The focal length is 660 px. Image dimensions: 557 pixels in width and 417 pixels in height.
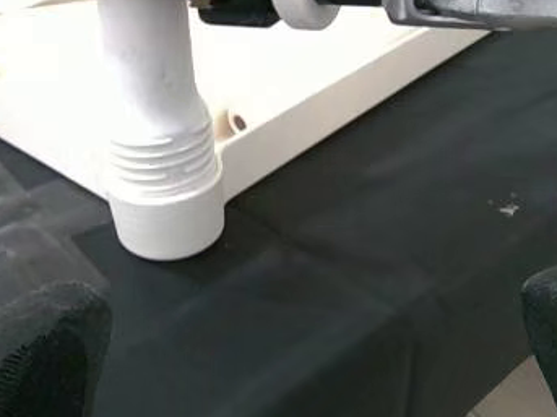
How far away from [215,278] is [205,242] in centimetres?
2.0

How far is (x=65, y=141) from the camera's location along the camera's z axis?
34.2 centimetres

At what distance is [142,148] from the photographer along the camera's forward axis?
0.905 feet

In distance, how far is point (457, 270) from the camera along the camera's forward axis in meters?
0.294

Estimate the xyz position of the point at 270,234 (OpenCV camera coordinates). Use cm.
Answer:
(-0.3, 1.2, 31.3)

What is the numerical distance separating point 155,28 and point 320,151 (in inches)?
5.87

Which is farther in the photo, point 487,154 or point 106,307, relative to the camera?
point 487,154

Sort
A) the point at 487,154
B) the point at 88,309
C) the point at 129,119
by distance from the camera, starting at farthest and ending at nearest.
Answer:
the point at 487,154, the point at 129,119, the point at 88,309

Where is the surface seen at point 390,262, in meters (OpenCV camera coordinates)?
(0.050, 0.024, 0.294)

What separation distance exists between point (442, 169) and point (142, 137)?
0.166 metres

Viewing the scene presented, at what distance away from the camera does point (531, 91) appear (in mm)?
425

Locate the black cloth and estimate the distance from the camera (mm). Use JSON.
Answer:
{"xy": [364, 307], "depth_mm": 272}

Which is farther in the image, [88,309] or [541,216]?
[541,216]

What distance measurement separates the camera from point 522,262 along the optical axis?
12.56 inches

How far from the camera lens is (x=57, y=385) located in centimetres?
7.9

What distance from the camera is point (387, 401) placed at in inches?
10.78

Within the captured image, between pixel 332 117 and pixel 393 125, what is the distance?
0.041 metres

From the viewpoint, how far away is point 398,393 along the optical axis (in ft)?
0.913
